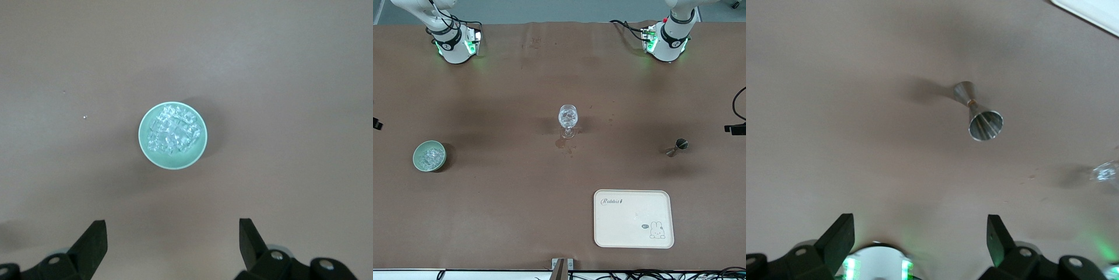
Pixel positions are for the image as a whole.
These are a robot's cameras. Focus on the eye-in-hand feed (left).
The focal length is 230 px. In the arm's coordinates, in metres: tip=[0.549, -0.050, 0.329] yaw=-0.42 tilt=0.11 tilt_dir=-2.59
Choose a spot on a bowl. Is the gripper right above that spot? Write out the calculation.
Bowl: at (200, 150)
Going straight down, the gripper lands at: (190, 139)
Gap right in the image ≈ 0.021 m
Gap up in the image ≈ -0.019 m
Image right, in the arm's axes = (cos(yaw), sin(yaw)) = (cos(-0.42), sin(-0.42)) = (0.913, -0.408)
Image up, in the arm's axes = (-sin(yaw), cos(yaw)) = (0.408, 0.913)
Move = gap right × image right + gap up × image up = 0.021 × (0.913, -0.408) + (-0.019) × (0.408, 0.913) = (0.011, -0.026) m
Target = tip + move = (0.549, -0.050) + (0.011, -0.026) = (0.560, -0.076) m
Length of the move = √(0.011² + (-0.026)²) = 0.028 m
Lined up (within 0.02 m)? 0.028 ≥ 0.02, so no
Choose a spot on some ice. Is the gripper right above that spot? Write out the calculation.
Ice: at (172, 134)
Going straight down, the gripper lands at: (190, 139)
Gap right in the image ≈ -0.035 m
Gap up in the image ≈ 0.010 m
Image right, in the arm's axes = (cos(yaw), sin(yaw)) = (cos(-0.42), sin(-0.42)) = (0.913, -0.408)
Image up, in the arm's axes = (-sin(yaw), cos(yaw)) = (0.408, 0.913)
Move = gap right × image right + gap up × image up = -0.035 × (0.913, -0.408) + 0.010 × (0.408, 0.913) = (-0.028, 0.023) m
Target = tip + move = (0.549, -0.050) + (-0.028, 0.023) = (0.521, -0.027) m
Length of the move = √((-0.028)² + 0.023²) = 0.036 m
Lined up (within 0.02 m)? 0.036 ≥ 0.02, so no
